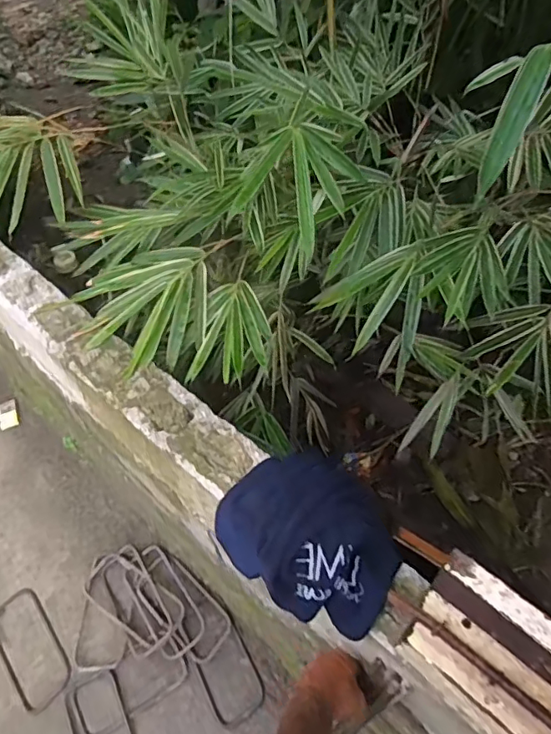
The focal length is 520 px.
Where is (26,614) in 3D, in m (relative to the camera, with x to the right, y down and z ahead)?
(-0.644, 0.617, 1.395)

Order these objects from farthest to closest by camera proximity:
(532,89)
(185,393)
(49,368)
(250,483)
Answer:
(49,368)
(185,393)
(250,483)
(532,89)

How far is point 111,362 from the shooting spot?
33.38 inches

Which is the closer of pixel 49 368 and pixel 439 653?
pixel 439 653

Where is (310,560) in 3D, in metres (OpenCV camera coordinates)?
(0.035, 0.213, 0.641)

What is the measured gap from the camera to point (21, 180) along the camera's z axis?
39.10 inches

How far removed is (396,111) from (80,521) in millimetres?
1373

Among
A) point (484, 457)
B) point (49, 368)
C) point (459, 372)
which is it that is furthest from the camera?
point (484, 457)

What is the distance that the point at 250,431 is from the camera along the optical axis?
1.09 meters

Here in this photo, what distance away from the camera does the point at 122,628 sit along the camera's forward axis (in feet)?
4.49

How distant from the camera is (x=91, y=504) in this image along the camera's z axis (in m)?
1.54

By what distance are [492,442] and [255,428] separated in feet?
3.92

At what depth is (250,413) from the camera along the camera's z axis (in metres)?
1.12

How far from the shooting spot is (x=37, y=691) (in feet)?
4.32

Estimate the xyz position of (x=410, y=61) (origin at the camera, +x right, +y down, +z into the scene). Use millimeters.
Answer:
(294, -673, 1079)

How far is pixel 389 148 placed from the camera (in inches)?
43.75

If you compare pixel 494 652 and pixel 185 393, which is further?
pixel 185 393

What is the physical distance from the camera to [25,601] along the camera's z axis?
141.0 centimetres

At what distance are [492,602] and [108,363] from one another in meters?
0.60

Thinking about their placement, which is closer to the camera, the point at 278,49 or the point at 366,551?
the point at 366,551

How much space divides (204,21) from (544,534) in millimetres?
2033

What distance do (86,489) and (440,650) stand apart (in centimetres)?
121.9

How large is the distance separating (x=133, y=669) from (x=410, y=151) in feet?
4.40
